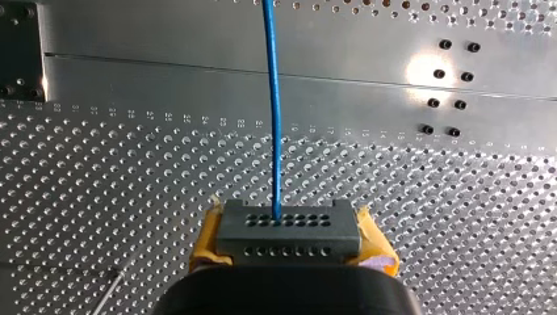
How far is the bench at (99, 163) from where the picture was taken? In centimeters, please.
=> 45.1 cm
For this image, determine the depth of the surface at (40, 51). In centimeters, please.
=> 41.0 cm
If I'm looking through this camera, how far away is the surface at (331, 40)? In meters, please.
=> 0.411 m
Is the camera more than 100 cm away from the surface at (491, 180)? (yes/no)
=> no
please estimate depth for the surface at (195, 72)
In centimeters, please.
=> 42.1 cm
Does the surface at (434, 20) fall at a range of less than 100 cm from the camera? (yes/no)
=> yes
